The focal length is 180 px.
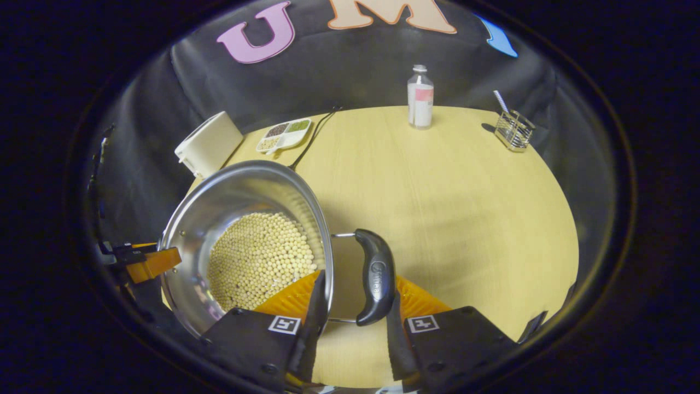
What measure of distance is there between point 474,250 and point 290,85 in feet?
2.153

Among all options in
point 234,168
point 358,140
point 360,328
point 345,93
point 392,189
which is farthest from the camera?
point 345,93

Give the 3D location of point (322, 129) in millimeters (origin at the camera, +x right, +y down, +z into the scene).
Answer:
(-74, -211, 413)

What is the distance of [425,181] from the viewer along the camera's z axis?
0.255m

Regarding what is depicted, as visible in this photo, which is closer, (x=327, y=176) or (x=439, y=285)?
(x=439, y=285)

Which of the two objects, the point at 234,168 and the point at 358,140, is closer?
the point at 234,168

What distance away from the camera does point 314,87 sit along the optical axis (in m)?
0.435

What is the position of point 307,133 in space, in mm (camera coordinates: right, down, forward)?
(-115, -201, 417)

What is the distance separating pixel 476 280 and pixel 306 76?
664 mm

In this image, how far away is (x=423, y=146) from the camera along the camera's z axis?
1.010 ft

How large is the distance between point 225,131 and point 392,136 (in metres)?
0.472

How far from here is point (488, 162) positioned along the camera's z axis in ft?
0.836

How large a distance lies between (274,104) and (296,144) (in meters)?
0.301

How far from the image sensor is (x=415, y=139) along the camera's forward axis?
32.4cm

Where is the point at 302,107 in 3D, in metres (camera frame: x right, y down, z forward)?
(-0.170, -0.370, 0.511)

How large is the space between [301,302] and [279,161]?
1.136ft

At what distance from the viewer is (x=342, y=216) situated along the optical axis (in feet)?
0.804

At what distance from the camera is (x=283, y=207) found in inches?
7.91

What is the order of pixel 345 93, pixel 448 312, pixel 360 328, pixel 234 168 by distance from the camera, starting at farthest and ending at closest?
pixel 345 93 → pixel 234 168 → pixel 360 328 → pixel 448 312

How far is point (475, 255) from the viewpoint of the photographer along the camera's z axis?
0.560 feet

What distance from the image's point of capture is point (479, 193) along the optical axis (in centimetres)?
22.2

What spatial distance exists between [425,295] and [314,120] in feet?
1.735
